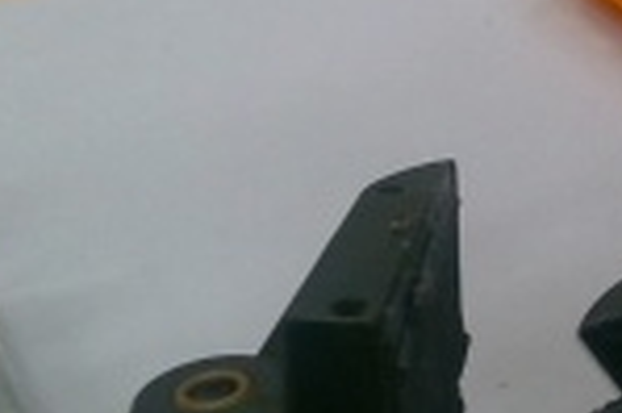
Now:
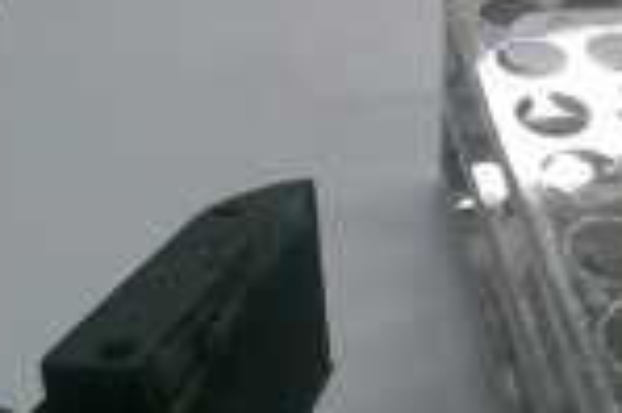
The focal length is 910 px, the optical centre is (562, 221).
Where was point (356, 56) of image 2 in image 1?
out of view
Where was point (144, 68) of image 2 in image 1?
out of view
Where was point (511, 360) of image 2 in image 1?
out of view
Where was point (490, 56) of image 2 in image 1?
out of view
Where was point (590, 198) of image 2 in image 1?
out of view
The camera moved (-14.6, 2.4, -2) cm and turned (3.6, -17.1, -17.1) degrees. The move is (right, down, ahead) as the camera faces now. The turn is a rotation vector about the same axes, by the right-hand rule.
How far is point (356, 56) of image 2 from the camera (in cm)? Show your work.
In image 1: out of view, so can't triangulate
Estimated depth ≈ 35.5 cm
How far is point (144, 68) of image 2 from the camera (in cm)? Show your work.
In image 1: out of view, so can't triangulate
Estimated depth ≈ 33.3 cm
